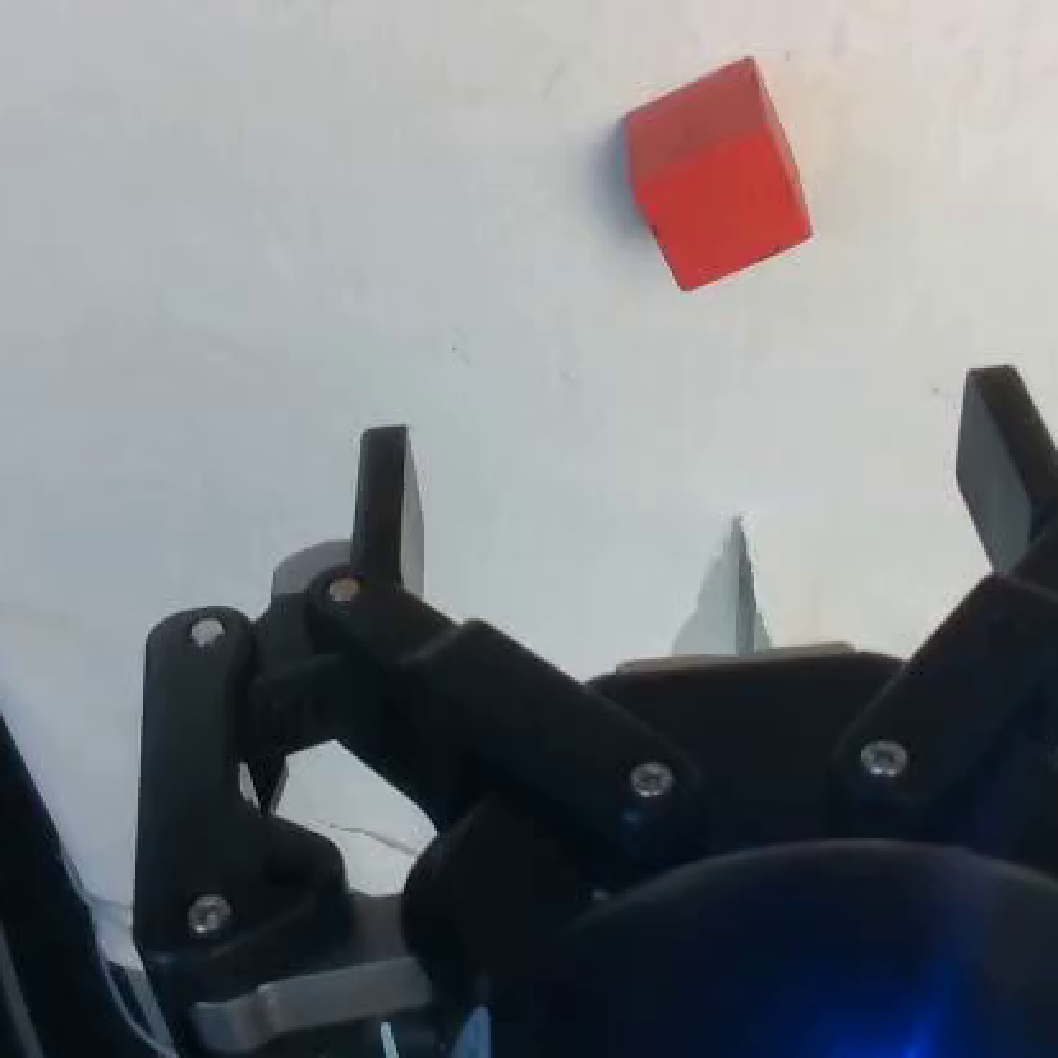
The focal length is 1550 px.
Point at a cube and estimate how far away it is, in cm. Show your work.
Pixel: (716, 175)
Opposite edges: (676, 89), (753, 267)
Apparent span = √((753 - 676)² + (267 - 89)²) = 194 px
Real span ≈ 6.9 cm
Distance from the camera = focal length × real span / apparent span = 1550 × 6.9 / 194 = 55.1 cm
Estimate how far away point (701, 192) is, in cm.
52.6
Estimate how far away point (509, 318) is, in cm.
62.6
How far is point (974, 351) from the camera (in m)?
0.630
